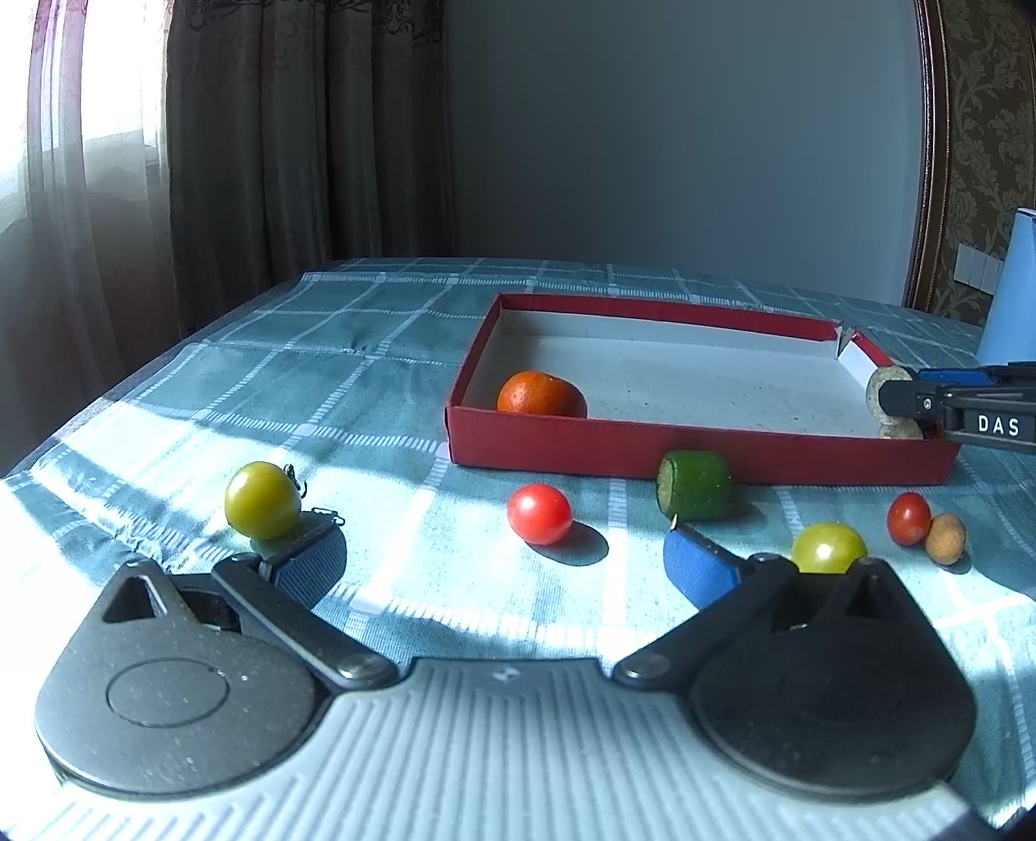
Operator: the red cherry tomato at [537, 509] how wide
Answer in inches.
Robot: 1.1 inches, roughly.
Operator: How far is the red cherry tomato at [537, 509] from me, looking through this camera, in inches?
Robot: Its depth is about 7.6 inches.
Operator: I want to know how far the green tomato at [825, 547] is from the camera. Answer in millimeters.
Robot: Around 155 millimeters.
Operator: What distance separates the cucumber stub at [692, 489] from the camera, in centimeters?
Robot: 19.9 centimeters.
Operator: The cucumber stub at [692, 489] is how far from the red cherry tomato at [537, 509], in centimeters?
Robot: 6.9 centimeters
